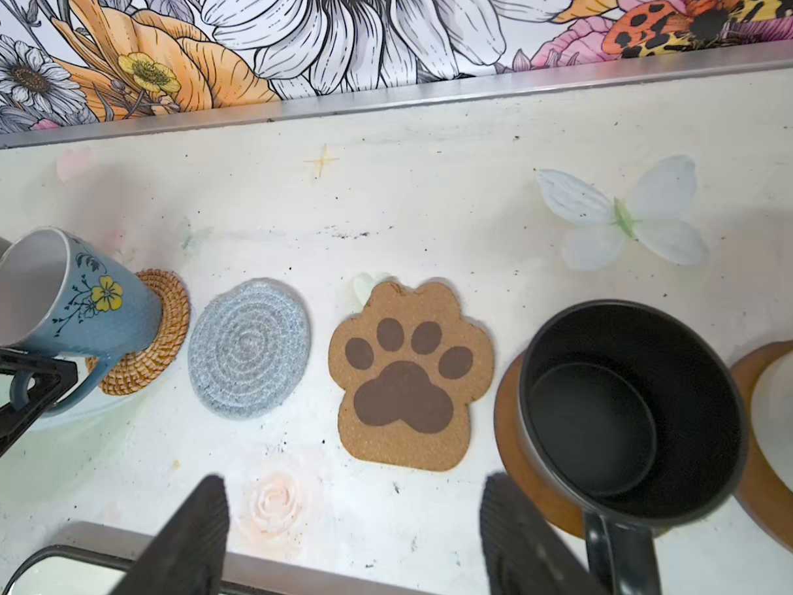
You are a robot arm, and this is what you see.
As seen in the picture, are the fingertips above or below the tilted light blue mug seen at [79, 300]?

Below.

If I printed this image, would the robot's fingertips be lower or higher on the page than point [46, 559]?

Higher.

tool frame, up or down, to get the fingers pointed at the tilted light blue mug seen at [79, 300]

Down.

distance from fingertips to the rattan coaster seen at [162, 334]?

33.7cm.

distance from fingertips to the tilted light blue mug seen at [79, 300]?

27.3cm.

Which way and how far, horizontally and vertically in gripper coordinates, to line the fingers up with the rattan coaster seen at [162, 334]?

Left by 16.4cm, then down by 15.0cm.

